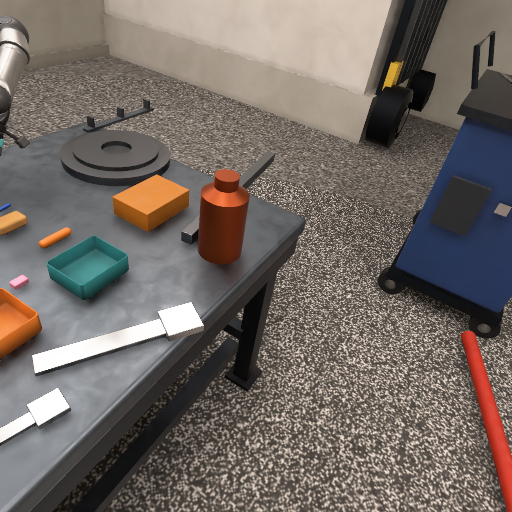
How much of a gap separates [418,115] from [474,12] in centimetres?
113.1

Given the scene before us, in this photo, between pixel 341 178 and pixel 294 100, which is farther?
pixel 294 100

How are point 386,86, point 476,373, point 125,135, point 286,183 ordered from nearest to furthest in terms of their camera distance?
point 125,135
point 476,373
point 286,183
point 386,86

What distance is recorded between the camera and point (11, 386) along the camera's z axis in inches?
28.75

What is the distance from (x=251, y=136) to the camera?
3794 millimetres

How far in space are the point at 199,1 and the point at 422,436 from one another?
4383 millimetres

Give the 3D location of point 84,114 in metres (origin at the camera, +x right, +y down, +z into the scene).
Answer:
(-1.554, -1.282, 3.662)

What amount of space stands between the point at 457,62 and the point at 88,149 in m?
4.518

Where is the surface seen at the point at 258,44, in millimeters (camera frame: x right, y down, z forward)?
(25, -2128, 4066)

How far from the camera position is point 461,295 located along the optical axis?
2.118 metres

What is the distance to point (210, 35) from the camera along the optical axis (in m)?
4.294

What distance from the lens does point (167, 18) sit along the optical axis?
4464mm

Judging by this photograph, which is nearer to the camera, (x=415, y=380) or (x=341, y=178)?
(x=415, y=380)

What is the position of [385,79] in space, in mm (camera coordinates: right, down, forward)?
(1187, -1618, 3704)

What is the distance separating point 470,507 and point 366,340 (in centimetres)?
78.6

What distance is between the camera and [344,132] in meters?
4.018

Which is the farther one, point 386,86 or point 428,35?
point 428,35

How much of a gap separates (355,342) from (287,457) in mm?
704

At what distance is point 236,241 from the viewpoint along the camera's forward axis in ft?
3.390

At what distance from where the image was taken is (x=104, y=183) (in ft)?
4.164

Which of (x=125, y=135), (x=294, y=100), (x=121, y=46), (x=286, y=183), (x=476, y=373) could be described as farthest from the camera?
(x=121, y=46)

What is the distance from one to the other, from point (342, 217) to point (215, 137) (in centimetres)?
147.6

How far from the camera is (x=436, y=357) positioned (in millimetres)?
2033
